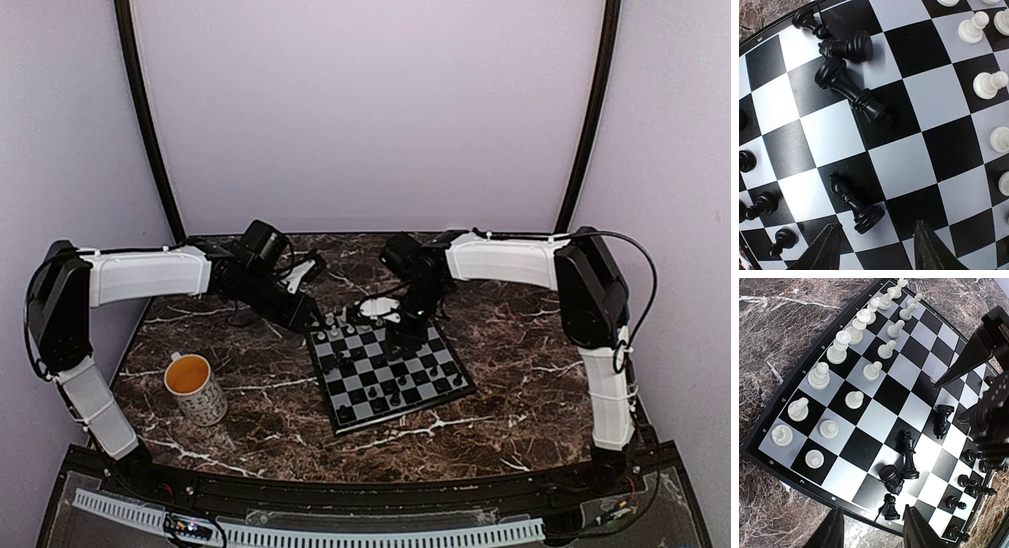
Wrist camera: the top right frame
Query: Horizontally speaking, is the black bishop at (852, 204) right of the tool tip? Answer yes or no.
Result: No.
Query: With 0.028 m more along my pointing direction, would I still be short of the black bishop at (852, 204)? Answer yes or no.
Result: No.
